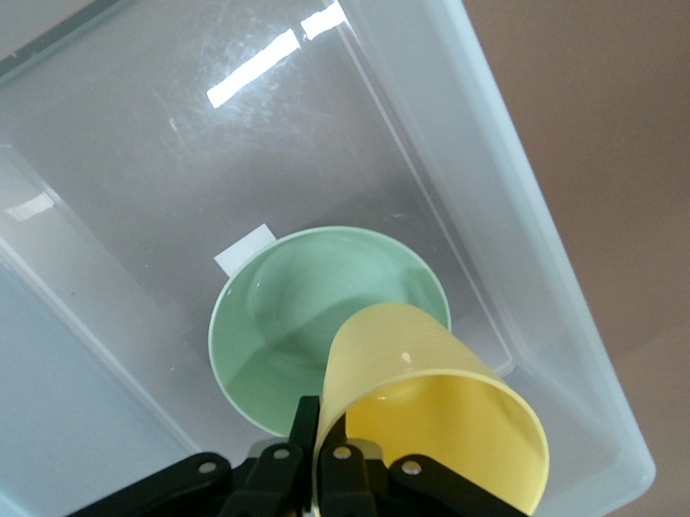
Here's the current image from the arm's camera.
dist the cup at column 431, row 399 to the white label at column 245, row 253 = 13 cm
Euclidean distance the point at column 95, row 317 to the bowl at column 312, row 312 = 12 cm
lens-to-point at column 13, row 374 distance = 22 cm
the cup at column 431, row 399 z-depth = 22 cm
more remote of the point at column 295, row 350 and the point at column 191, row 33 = The point at column 295, row 350
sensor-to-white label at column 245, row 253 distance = 23 cm
